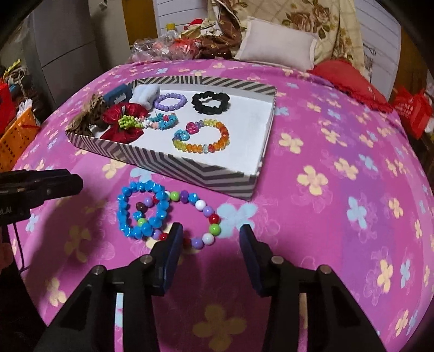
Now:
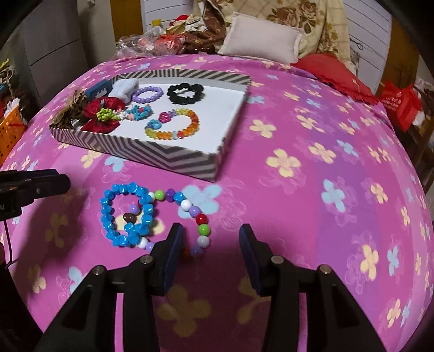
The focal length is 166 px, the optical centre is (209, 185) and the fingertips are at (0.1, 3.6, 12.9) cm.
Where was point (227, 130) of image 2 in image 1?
[263, 148]
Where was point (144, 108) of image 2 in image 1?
[169, 117]
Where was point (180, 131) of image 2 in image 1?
[211, 145]
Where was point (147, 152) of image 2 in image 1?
[180, 168]
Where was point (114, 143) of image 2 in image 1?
[142, 156]
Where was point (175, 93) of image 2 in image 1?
[200, 101]
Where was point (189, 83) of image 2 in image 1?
[213, 91]
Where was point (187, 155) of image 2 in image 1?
[226, 174]
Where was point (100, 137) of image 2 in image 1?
[126, 148]
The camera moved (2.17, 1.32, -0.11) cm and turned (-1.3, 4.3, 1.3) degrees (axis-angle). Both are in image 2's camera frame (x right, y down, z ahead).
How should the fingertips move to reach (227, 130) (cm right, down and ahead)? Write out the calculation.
Match in image 1: (263, 148)
Lens distortion: too large to triangulate
Depth ≈ 14.6 cm
Right of the camera ≈ 1.7 cm
Down from the camera ≈ -5.0 cm
Offset = (right, down, depth) − fingertips = (1.7, -5.0, 14.6) − (0.1, 3.6, 12.9) = (1.6, -8.6, 1.7) cm
Between the fingers? no
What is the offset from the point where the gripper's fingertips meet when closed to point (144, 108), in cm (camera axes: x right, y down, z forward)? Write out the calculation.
Match in image 1: (169, 117)
Lens distortion: too large to triangulate
Depth ≈ 22.4 cm
Right of the camera ≈ -10.1 cm
Down from the camera ≈ -11.9 cm
Offset = (right, down, depth) − fingertips = (-10.1, -11.9, 22.4) − (0.1, 3.6, 12.9) = (-10.2, -15.5, 9.5) cm
Between the fingers? no
